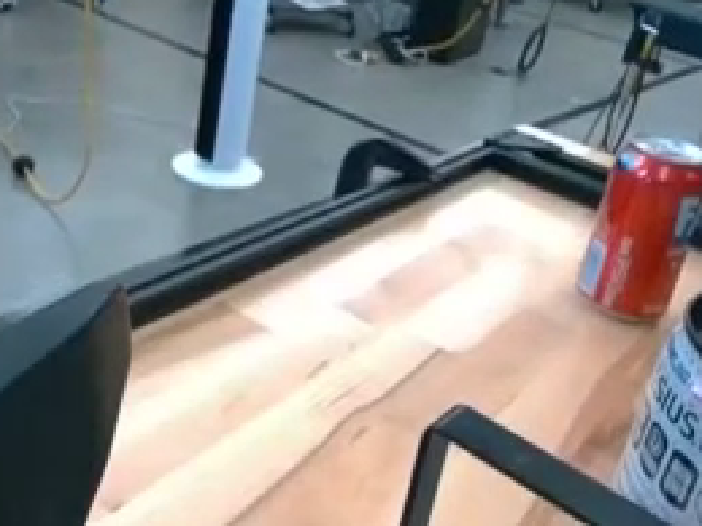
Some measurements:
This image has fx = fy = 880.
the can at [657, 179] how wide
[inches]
2.4 inches.

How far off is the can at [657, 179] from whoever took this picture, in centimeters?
58.3 centimeters.

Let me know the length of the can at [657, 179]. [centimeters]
12.9 centimeters.

